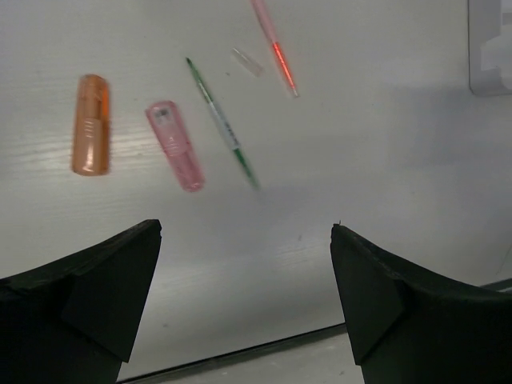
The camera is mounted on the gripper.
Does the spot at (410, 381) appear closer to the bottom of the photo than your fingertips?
Yes.
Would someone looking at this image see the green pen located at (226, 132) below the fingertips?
No.
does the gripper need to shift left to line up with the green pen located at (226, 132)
Yes.
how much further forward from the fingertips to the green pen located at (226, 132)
Approximately 15.6 cm.
